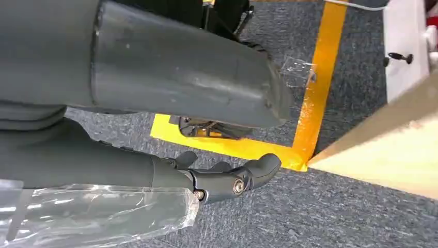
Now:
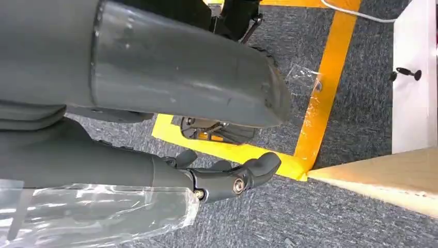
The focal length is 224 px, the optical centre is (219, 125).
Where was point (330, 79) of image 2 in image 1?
[324, 69]
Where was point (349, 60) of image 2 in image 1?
[342, 50]
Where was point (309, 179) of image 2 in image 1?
[309, 169]
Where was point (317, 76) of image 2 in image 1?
[311, 67]
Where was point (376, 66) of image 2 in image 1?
[369, 54]
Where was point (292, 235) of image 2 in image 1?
[295, 225]
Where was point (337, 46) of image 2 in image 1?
[329, 36]
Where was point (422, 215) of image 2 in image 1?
[422, 197]
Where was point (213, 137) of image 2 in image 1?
[211, 133]
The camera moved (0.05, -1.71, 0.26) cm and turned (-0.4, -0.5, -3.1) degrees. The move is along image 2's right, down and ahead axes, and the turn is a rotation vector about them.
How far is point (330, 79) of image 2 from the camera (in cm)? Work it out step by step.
In image 1: (324, 69)
Lens distortion: small
Corrected for the turn = (324, 69) rotated by (0.4, 0.5, 3.1) degrees = (330, 73)
Shift in y = 73 - 79 = -6 px, too small to triangulate
Estimated depth ~ 61.0 cm
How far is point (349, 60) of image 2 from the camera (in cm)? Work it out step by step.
In image 1: (342, 50)
Lens distortion: small
Corrected for the turn = (342, 50) rotated by (0.4, 0.5, 3.1) degrees = (349, 55)
Shift in y = 55 - 60 = -5 px, too small to triangulate
Estimated depth ~ 60.0 cm
